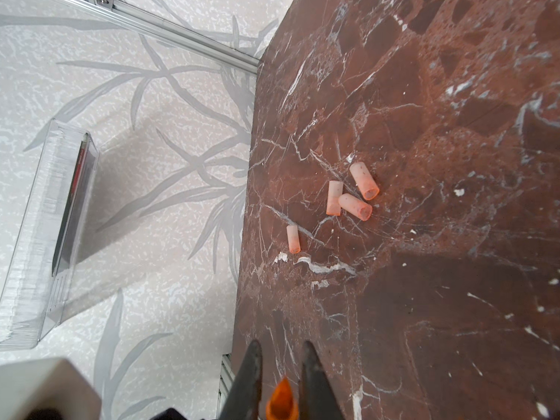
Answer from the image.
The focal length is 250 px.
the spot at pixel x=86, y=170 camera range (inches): 18
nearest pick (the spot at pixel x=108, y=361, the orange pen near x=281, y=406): orange pen near x=281, y=406
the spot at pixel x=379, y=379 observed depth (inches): 8
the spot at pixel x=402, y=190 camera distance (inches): 8
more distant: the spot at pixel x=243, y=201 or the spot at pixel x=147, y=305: spot at pixel x=243, y=201
